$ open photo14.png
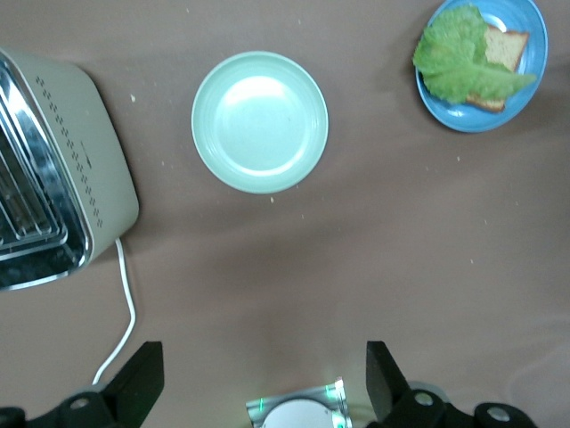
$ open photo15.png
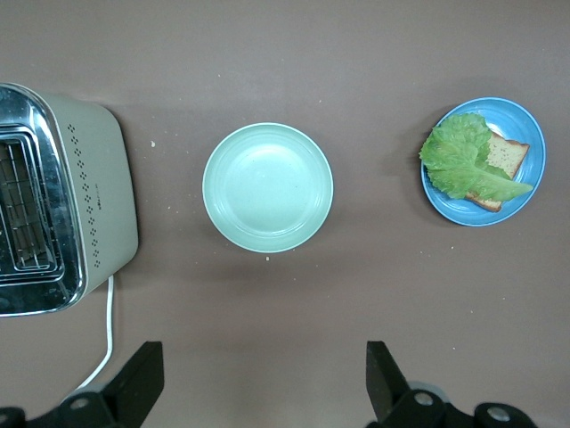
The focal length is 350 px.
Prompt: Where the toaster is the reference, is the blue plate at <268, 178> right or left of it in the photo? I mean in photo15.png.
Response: right

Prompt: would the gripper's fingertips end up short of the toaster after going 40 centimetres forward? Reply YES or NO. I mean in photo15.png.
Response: NO

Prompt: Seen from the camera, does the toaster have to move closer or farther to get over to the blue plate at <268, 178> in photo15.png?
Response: farther

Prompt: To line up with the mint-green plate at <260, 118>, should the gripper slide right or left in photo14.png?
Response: left

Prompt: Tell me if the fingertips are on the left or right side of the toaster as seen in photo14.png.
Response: right

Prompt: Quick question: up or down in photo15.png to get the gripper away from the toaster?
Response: down

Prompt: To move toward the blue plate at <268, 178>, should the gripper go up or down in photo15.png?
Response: up

